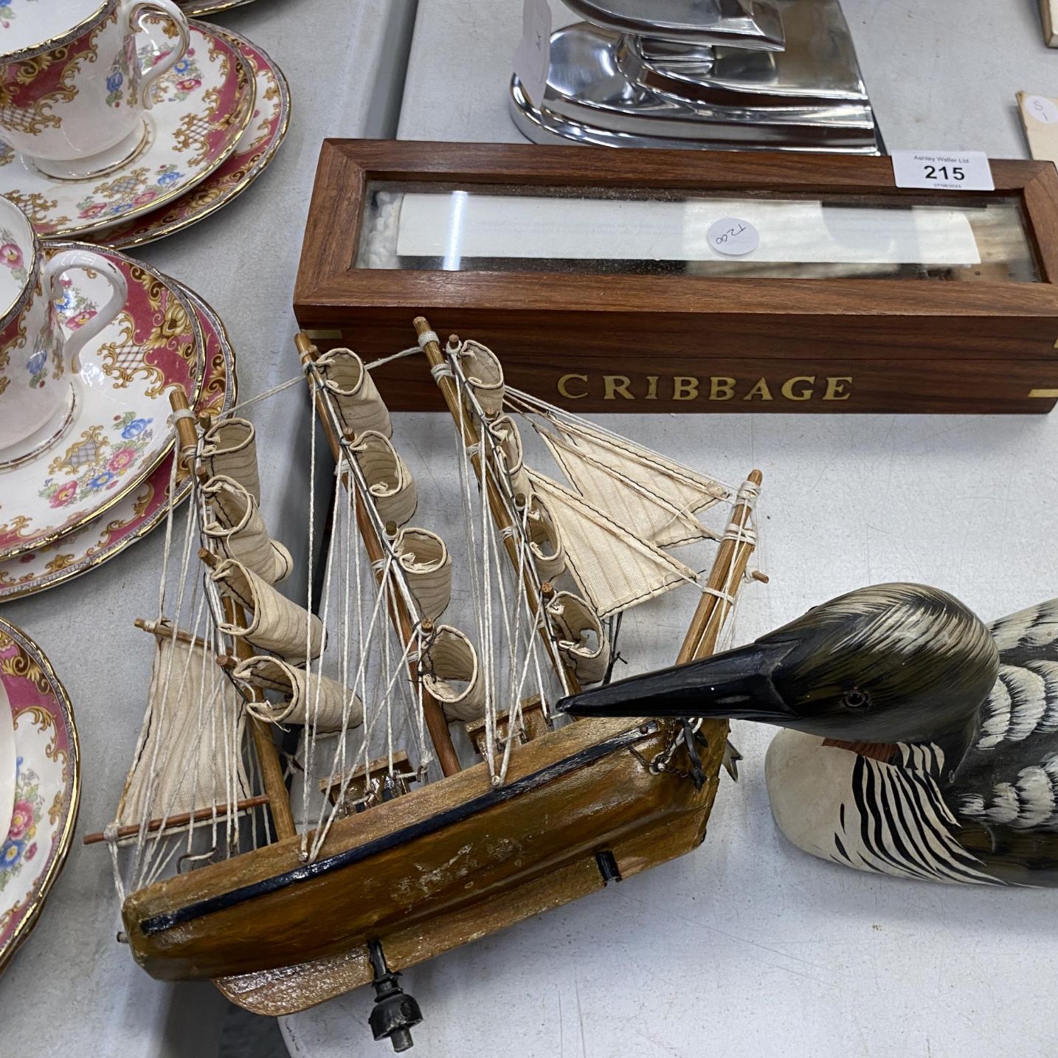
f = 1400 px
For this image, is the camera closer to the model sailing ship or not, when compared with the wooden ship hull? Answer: no
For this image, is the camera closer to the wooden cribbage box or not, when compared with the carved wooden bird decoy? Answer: no
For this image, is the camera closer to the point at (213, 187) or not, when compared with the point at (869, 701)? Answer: no
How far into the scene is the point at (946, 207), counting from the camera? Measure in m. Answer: about 0.750m
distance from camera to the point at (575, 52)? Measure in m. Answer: about 0.840m
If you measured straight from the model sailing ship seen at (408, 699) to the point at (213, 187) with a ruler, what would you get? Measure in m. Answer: about 0.330m
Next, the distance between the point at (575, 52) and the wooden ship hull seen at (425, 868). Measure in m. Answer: about 0.523m
